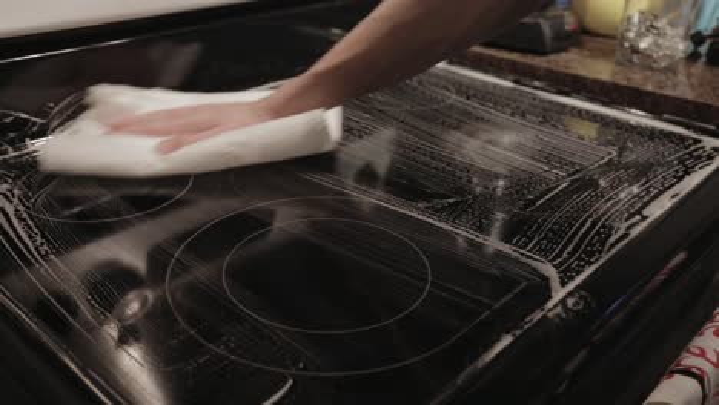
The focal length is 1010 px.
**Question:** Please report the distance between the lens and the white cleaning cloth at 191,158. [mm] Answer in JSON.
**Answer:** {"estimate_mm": 1079}

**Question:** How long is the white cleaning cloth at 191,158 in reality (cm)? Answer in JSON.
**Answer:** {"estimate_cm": 33.0}

